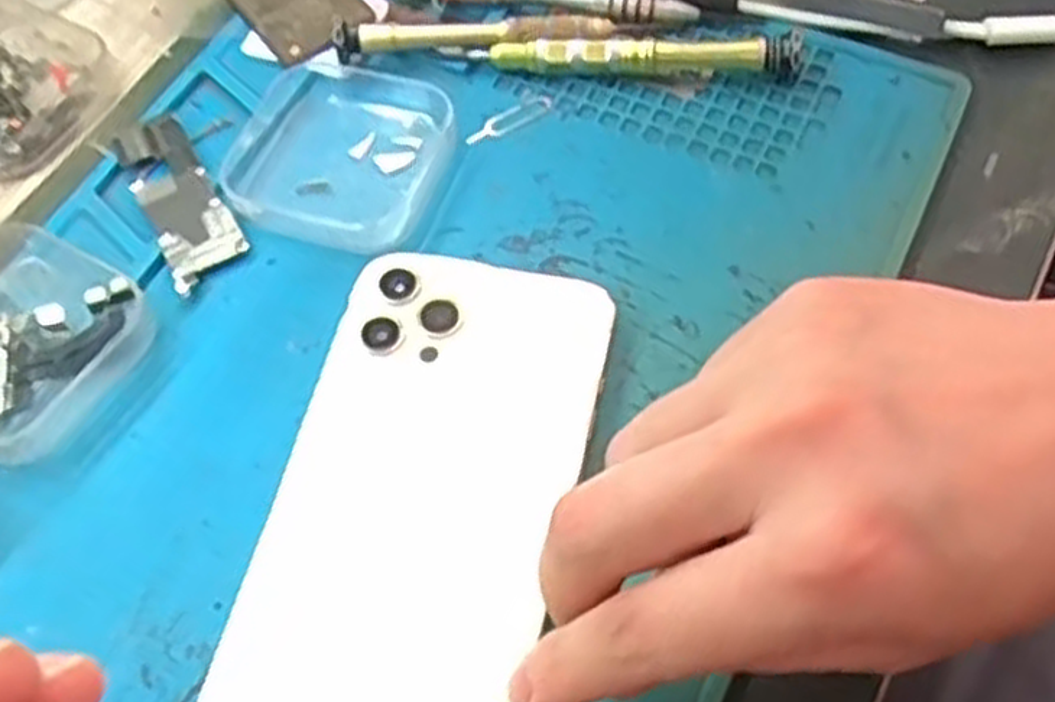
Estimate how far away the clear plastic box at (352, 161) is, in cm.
34.0
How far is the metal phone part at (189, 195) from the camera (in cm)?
33.6
